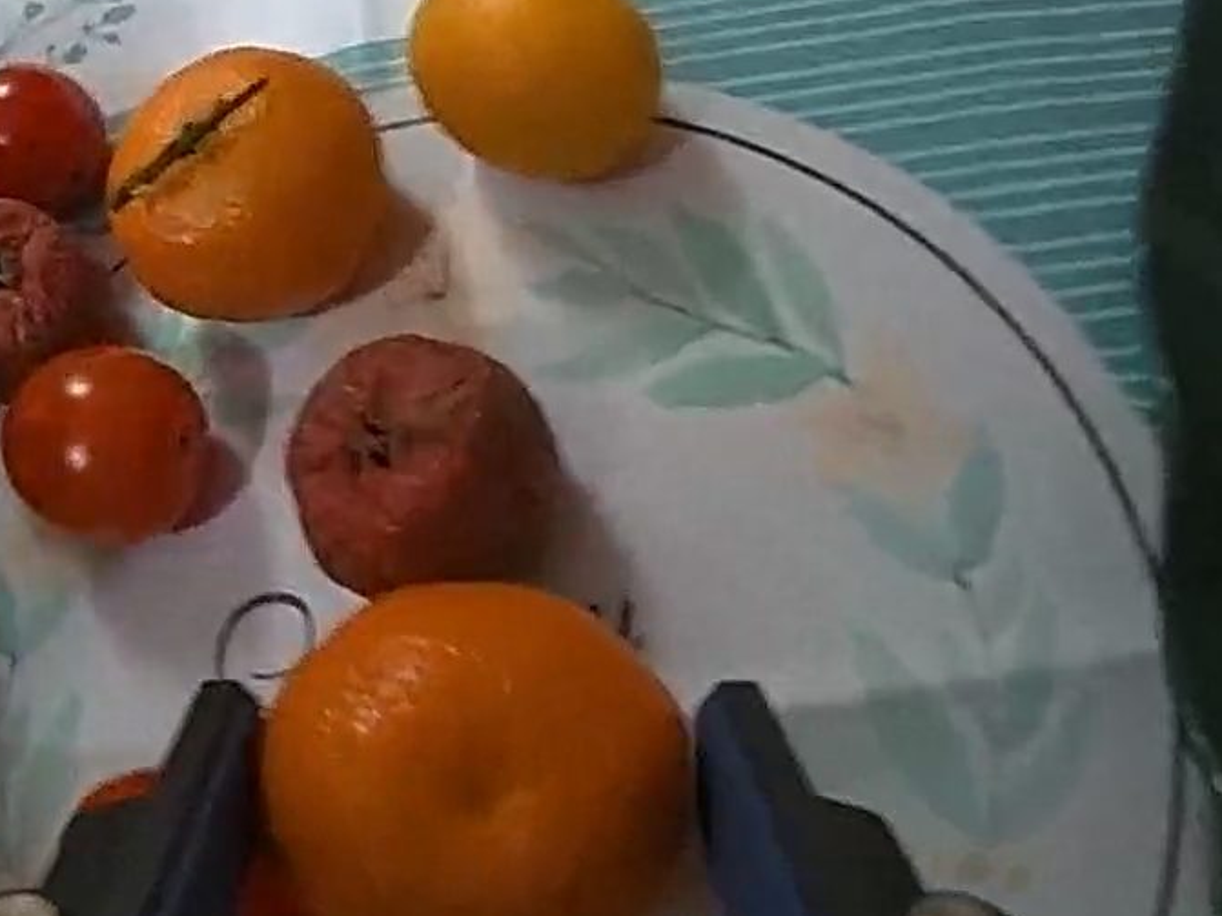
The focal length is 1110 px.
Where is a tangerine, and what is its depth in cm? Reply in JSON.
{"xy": [478, 796], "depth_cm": 10.0}
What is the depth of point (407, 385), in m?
0.13
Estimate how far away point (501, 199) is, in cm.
16.1
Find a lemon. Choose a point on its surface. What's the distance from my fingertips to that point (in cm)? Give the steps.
Where the fingertips would meet: at (487, 723), depth ~ 12.9 cm
Lemon: at (539, 71), depth ~ 13.8 cm
Ahead = object depth - fingertip depth = 13.8 - 12.9 = 0.9 cm
Right of the fingertips ~ 0.7 cm
Down from the fingertips ~ -8.1 cm
Straight-line distance = sqrt(ahead**2 + right**2 + down**2) = sqrt(0.9**2 + 0.7**2 + (-8.1)**2) = 8.2 cm
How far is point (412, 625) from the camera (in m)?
0.11
